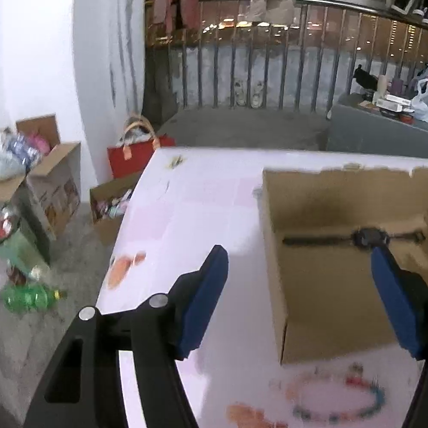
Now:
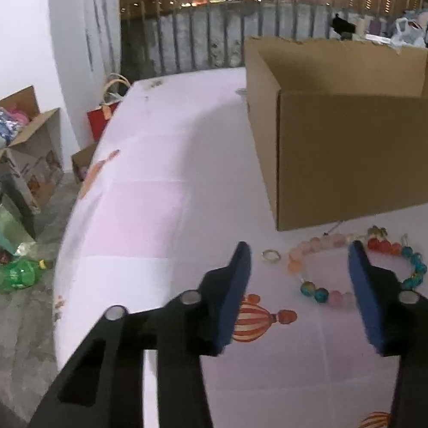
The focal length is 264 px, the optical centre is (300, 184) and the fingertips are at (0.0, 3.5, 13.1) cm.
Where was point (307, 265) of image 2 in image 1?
[299, 394]
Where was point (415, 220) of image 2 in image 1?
[388, 357]
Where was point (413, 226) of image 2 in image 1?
[386, 362]
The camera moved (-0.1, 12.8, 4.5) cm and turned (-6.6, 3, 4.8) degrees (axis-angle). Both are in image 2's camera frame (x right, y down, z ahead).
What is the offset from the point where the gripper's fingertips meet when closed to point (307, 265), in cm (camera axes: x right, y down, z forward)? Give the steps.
Match in image 1: (299, 394)
Lens distortion: too large to triangulate
Depth by eye ≈ 18.3 cm
Right of the camera ≈ 0.5 cm
Down from the camera ≈ 5.8 cm
Offset = (right, down, depth) - fingertips = (0.5, 5.8, 18.3) - (0.0, 3.5, 13.1) = (0.5, 2.3, 5.2) cm
Between the fingers? no
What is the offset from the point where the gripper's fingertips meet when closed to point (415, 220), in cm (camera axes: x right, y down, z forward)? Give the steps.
Match in image 1: (388, 357)
Lens distortion: too large to triangulate
Depth by eye ≈ 22.2 cm
Right of the camera ≈ 10.4 cm
Down from the camera ≈ 3.2 cm
Offset = (right, down, depth) - fingertips = (10.4, 3.2, 22.2) - (0.0, 3.5, 13.1) = (10.4, -0.3, 9.1) cm
Between the fingers? no
